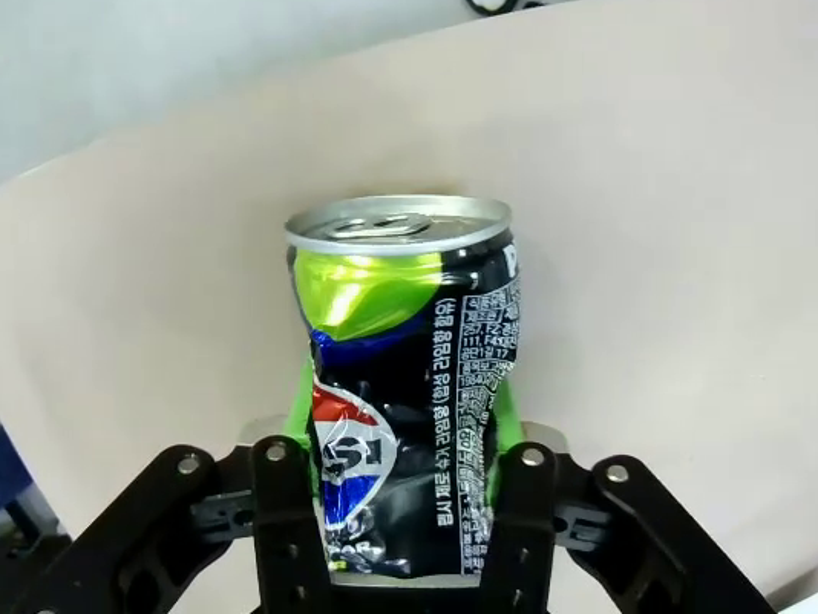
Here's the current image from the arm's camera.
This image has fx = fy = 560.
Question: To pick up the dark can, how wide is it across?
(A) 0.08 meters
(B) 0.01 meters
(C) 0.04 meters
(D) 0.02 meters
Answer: (C) 0.04 meters

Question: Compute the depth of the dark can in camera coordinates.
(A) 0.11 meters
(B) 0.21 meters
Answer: (A) 0.11 meters

